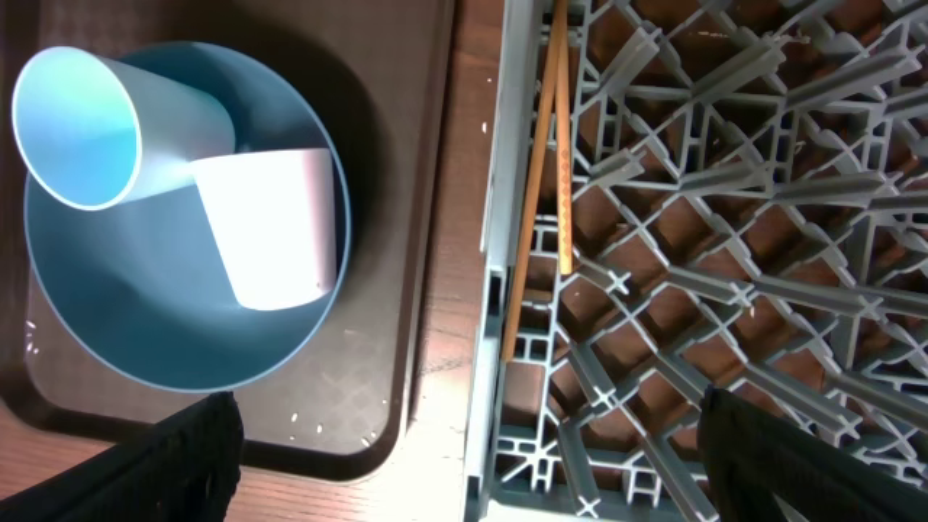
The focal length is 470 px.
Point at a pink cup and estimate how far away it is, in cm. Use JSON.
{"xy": [268, 229], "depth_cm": 24.5}
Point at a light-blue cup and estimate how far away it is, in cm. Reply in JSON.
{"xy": [86, 108], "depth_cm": 25.3}
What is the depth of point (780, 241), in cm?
28.4
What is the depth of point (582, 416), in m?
0.30
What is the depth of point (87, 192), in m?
0.25
